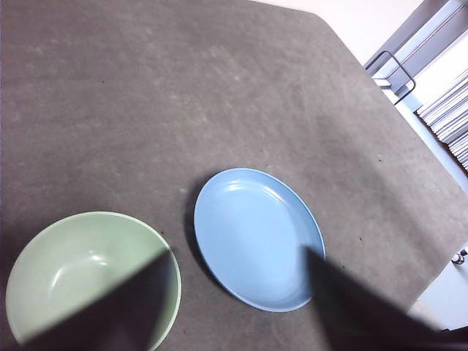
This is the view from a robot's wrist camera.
Which horizontal direction must the green bowl seen at (x=88, y=252) itself travel to be centred in the picture?

right

Compared with the blue plate seen at (x=254, y=224), is the gripper farther left? Write 1 for yes and 0 for no.

1

